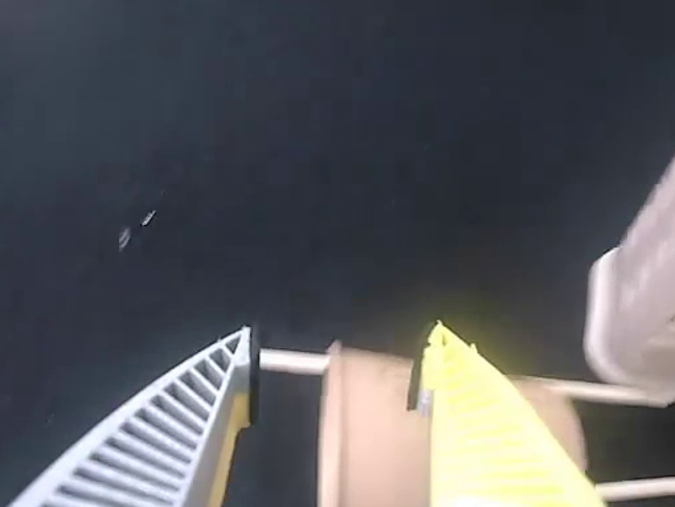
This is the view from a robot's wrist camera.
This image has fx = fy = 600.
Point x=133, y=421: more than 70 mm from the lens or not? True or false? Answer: True
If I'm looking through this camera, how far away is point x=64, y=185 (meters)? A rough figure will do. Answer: About 0.35 m
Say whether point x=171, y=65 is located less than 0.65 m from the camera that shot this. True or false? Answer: True
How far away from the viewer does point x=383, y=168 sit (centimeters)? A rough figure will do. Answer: About 34 cm
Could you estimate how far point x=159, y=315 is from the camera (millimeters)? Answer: About 302 mm
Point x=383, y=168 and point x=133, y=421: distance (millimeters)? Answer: About 259 mm
